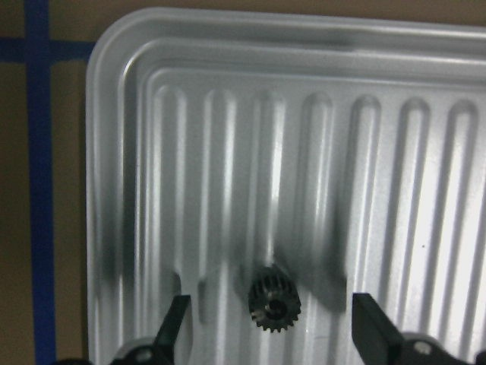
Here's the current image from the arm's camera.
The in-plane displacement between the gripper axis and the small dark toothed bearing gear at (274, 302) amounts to 0.1 cm to the right and 0.9 cm up.
